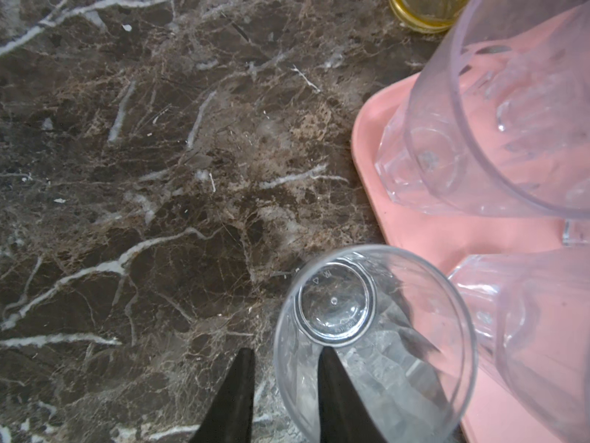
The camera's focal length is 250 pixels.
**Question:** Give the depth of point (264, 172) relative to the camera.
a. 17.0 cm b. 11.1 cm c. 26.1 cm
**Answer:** a

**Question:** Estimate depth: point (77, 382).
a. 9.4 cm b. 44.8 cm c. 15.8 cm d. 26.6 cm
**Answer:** c

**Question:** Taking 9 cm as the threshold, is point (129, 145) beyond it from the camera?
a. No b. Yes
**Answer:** b

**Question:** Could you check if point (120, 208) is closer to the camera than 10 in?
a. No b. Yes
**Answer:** b

